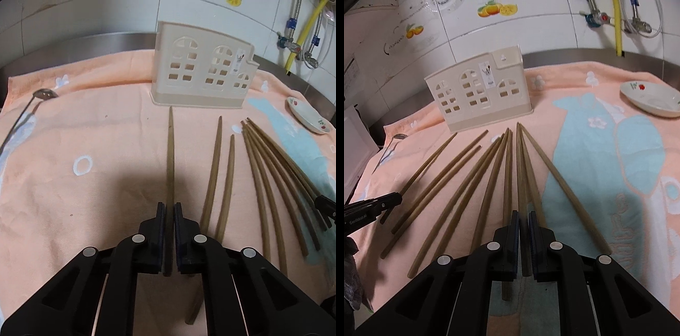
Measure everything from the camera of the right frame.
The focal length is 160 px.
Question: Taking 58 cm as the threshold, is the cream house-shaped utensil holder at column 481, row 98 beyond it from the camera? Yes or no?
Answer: no

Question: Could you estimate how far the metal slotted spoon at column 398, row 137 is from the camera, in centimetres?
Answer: 39.7 cm

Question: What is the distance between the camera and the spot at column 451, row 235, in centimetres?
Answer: 15.1 cm

